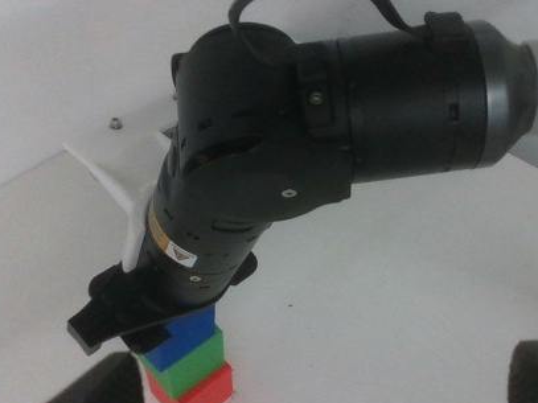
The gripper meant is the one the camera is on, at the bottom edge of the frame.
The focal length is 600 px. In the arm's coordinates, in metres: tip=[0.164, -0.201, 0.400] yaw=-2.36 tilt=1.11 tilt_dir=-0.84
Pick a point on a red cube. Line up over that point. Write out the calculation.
Red cube: pixel (196, 398)
Spot straight below the gripper: below the image
Offset right in the image ≈ -0.066 m
Offset up in the image ≈ 0.165 m
Image right, in the arm's axes = (cos(yaw), sin(yaw)) = (cos(-2.36), sin(-2.36)) = (-0.710, -0.704)
Image up, in the arm's axes = (-sin(yaw), cos(yaw)) = (0.704, -0.710)
Move = offset right × image right + offset up × image up = -0.066 × (-0.710, -0.704) + 0.165 × (0.704, -0.710) = (0.163, -0.071) m
New position = tip + move = (0.164, -0.201) + (0.163, -0.071) = (0.327, -0.272) m
Distance to move = √(0.163² + (-0.071)²) = 0.178 m
Lined up to begin with (within 0.02 m)? 0.178 ≥ 0.02, so no
